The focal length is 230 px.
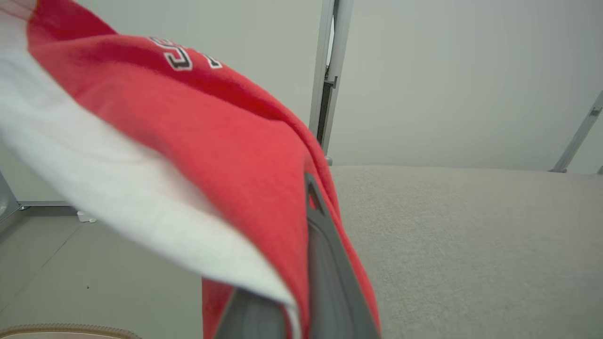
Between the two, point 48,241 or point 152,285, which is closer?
point 152,285

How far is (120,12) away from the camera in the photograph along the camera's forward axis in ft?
1.670

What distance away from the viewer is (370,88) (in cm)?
68.8

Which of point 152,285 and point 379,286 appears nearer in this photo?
point 379,286

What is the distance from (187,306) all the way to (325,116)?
2.086 feet

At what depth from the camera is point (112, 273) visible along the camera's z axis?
1.977 feet

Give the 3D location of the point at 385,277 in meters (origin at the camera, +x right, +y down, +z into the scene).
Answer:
(0.096, 0.121, 0.254)

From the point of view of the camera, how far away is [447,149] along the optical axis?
84.5 cm

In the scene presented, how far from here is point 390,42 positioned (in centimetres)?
62.9

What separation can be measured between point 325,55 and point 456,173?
43.9 centimetres

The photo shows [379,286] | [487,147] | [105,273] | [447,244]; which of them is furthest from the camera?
[487,147]

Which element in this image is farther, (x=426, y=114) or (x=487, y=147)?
(x=487, y=147)

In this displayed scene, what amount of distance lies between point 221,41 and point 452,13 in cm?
62.8

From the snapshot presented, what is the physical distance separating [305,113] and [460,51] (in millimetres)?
499

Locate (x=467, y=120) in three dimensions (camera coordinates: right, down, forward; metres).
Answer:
(0.590, -0.170, 0.792)

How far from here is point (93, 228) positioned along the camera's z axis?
73.0 cm

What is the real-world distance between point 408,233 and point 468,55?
674 mm

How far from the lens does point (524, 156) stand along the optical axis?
919 millimetres

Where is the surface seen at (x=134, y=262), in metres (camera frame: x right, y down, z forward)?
(-0.469, 0.266, 0.640)

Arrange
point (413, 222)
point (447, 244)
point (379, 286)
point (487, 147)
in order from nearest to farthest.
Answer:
point (379, 286) → point (447, 244) → point (413, 222) → point (487, 147)

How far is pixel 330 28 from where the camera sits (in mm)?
599

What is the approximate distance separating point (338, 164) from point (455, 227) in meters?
0.505

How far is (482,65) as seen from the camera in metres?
0.697
